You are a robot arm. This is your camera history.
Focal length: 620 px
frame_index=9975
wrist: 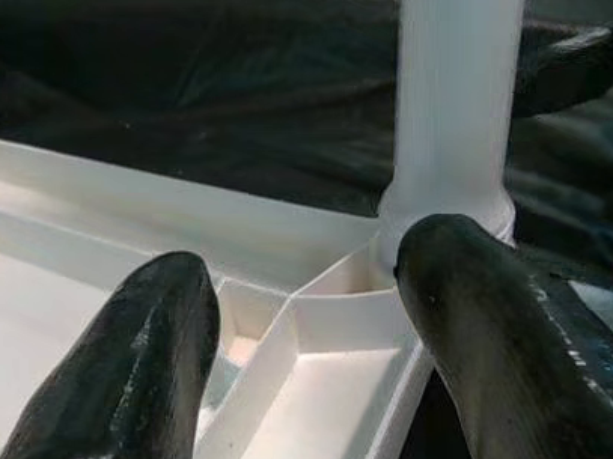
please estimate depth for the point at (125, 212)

Roughly 31.5 centimeters.

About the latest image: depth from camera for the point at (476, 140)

Roughly 23.0 centimeters.

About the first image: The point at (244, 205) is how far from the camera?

Roughly 27.7 centimeters.

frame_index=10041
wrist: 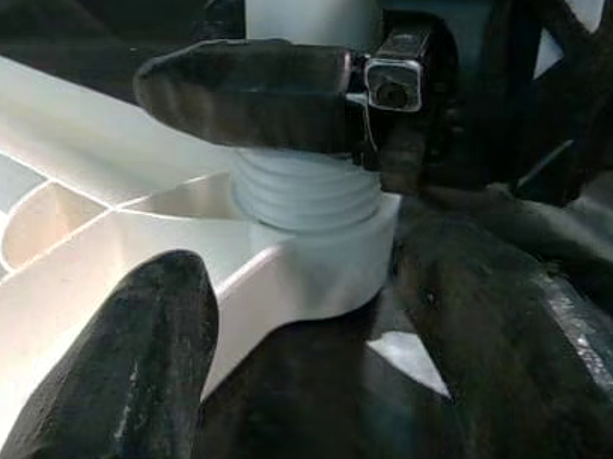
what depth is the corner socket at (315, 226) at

Roughly 17.3 centimeters.

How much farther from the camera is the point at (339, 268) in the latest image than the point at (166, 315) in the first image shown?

10.7 centimeters.

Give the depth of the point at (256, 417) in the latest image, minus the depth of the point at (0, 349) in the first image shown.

-8.4 centimeters.

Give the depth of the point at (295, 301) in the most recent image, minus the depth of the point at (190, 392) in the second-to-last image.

10.6 centimeters.

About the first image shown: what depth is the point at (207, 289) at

Roughly 9.1 centimeters.

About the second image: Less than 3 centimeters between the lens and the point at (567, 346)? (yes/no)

No.

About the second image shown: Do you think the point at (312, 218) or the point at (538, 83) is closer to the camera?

The point at (538, 83).

